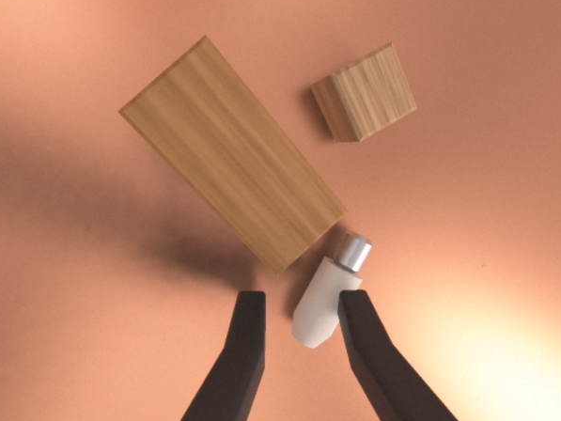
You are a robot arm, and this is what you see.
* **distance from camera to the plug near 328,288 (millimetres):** 122
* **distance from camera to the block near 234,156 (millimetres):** 99
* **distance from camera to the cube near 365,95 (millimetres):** 104
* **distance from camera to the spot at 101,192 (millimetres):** 113
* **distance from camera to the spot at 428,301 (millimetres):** 150
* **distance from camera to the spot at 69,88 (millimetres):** 106
